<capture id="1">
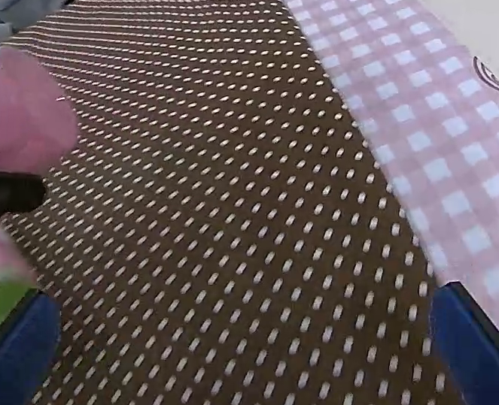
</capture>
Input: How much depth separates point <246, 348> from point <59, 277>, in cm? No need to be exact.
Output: 7 centimeters
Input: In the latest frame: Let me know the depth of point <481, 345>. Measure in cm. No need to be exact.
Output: 9 centimeters
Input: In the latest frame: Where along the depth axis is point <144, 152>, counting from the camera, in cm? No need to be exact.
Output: 33 centimeters
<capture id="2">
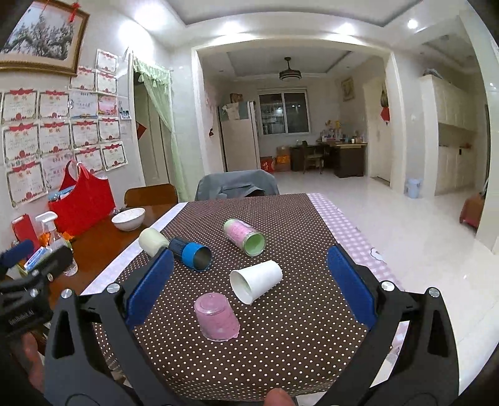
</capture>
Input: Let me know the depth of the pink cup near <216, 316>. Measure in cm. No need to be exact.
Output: 24 centimeters
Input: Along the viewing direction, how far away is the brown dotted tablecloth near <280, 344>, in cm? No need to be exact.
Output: 23 centimeters
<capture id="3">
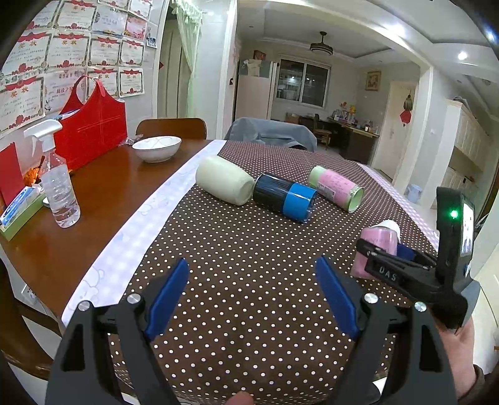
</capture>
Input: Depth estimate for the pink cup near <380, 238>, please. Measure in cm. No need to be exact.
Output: 20 centimeters
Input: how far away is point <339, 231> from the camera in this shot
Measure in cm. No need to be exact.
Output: 34 centimeters
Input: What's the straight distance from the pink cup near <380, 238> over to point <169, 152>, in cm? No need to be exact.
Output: 57 centimeters
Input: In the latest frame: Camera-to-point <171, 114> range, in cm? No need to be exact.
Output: 205 centimeters
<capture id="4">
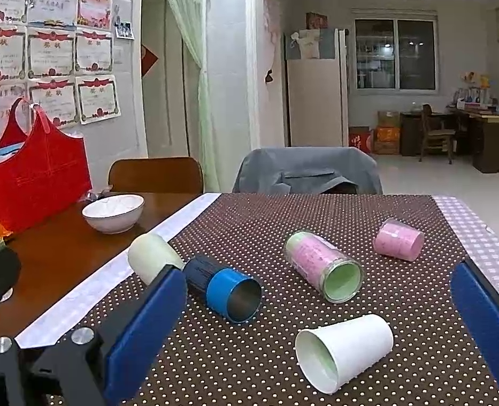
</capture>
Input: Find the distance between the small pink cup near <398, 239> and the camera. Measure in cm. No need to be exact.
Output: 51 centimeters
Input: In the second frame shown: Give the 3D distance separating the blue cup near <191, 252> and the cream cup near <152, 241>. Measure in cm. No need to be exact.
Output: 14 centimeters
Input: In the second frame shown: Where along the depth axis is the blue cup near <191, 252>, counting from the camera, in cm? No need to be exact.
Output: 43 centimeters
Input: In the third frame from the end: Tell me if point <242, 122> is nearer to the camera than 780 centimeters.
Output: yes
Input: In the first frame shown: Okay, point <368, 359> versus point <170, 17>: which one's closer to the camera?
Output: point <368, 359>
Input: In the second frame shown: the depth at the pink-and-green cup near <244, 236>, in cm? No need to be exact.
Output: 48 centimeters
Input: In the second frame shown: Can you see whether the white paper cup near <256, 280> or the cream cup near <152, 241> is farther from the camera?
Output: the cream cup
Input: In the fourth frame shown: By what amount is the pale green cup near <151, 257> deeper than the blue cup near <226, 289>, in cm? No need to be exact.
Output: 9 centimeters
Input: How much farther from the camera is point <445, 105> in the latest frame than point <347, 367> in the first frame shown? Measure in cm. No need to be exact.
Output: 420 centimeters
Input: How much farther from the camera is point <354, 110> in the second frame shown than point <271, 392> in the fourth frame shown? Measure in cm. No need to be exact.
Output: 352 centimeters
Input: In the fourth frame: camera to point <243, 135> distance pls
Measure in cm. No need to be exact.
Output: 262 centimeters
